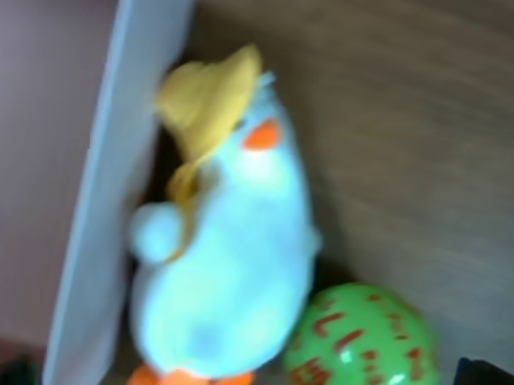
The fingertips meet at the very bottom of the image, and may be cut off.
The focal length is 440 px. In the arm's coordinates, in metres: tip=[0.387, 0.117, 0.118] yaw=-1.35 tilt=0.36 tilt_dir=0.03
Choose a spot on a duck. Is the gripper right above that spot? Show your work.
Duck: at (222, 258)
Spot straight below the gripper: (244, 294)
Offset right in the picture ≈ -0.008 m
Offset up in the picture ≈ 0.014 m
Picture right, in the arm's axes = (cos(yaw), sin(yaw)) = (cos(-1.35), sin(-1.35)) = (0.219, -0.976)
Picture up, in the arm's axes = (-sin(yaw), cos(yaw)) = (0.976, 0.219)
Move = offset right × picture right + offset up × picture up = -0.008 × (0.219, -0.976) + 0.014 × (0.976, 0.219) = (0.012, 0.011) m
Target = tip + move = (0.387, 0.117) + (0.012, 0.011) = (0.399, 0.128) m
Distance to move = √(0.012² + 0.011²) = 0.016 m
Lined up (within 0.02 m)? 0.016 < 0.02, so yes
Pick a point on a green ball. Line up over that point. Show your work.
Green ball: at (360, 360)
Spot straight below the gripper: (244, 294)
Offset right in the picture ≈ 0.044 m
Offset up in the picture ≈ -0.024 m
Picture right, in the arm's axes = (cos(yaw), sin(yaw)) = (cos(-1.35), sin(-1.35)) = (0.219, -0.976)
Picture up, in the arm's axes = (-sin(yaw), cos(yaw)) = (0.976, 0.219)
Move = offset right × picture right + offset up × picture up = 0.044 × (0.219, -0.976) + (-0.024) × (0.976, 0.219) = (-0.014, -0.048) m
Target = tip + move = (0.387, 0.117) + (-0.014, -0.048) = (0.373, 0.069) m
Distance to move = √((-0.014)² + (-0.048)²) = 0.050 m
Lined up before moving (within 0.02 m)? 0.050 ≥ 0.02, so no
